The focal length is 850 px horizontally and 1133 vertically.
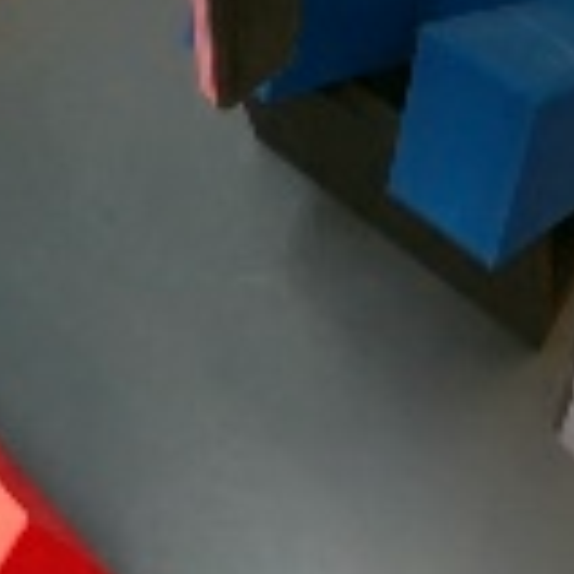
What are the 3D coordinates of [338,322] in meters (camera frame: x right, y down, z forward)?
(0.017, 0.009, 0.275)

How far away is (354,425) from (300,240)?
0.183 feet

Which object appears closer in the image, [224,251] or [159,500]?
[159,500]

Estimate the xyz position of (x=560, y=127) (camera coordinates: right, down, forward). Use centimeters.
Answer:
(6.1, -2.6, 18.7)

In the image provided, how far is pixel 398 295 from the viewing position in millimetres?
272

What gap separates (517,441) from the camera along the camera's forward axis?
0.243 m

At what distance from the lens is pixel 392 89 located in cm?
29.6

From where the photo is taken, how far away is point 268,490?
259mm

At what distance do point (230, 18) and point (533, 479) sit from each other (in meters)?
0.133

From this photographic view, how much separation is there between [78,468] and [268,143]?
0.105m

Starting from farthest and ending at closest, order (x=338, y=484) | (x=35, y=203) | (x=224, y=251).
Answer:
(x=35, y=203)
(x=224, y=251)
(x=338, y=484)

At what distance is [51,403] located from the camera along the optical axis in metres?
0.293

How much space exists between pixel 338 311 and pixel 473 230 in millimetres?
92

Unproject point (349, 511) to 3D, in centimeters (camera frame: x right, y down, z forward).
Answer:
(1.9, 5.0, 25.0)

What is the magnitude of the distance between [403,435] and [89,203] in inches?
5.49

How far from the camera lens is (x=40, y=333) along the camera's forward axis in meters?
0.306

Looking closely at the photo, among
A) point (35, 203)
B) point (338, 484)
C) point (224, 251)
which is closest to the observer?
point (338, 484)

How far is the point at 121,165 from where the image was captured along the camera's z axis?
0.325 meters

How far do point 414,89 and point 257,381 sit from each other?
10.7 centimetres

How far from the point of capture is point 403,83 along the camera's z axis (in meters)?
0.296

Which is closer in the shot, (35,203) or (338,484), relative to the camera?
(338,484)

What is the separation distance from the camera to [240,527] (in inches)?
10.12
